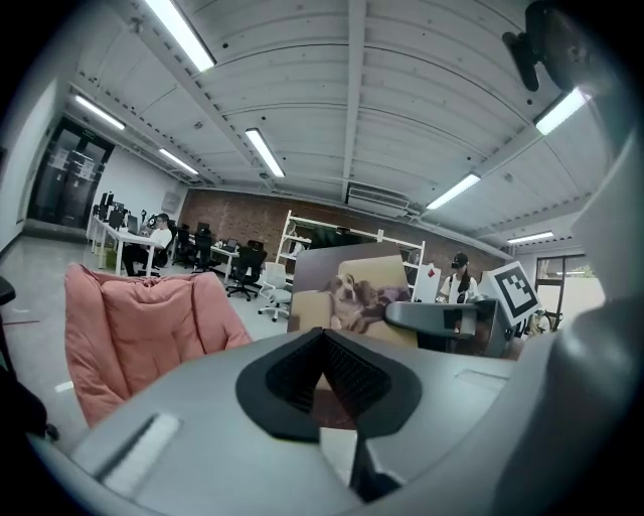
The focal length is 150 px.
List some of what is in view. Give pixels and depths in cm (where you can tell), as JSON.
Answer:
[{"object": "pink seat", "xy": [130, 334]}, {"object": "book", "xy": [351, 293], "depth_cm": 18.3}]

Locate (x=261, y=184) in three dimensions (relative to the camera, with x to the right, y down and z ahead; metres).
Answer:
(-1.751, -2.059, 4.088)

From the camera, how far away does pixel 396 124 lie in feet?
4.760

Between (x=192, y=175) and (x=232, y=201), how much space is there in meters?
1.722

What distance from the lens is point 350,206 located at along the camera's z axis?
3.669 metres

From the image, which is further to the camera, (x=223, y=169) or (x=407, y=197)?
(x=223, y=169)

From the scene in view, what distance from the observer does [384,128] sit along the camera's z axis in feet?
5.186

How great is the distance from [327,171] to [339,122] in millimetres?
1307

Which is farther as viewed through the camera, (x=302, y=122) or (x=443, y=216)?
(x=443, y=216)

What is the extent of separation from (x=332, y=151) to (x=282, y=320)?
116.64 inches

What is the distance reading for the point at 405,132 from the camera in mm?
1525

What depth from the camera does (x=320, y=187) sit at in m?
3.780

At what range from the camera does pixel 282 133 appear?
2.062 m

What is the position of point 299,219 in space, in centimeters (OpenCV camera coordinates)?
(-46.6, -78.3, 327.5)

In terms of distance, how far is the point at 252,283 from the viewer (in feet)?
9.425

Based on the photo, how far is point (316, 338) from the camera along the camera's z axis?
0.323ft

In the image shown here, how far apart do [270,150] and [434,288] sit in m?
4.173
